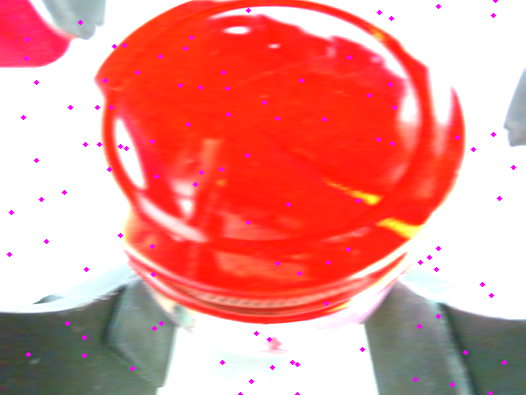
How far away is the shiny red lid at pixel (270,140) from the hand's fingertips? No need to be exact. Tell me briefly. 98mm in a straight line.
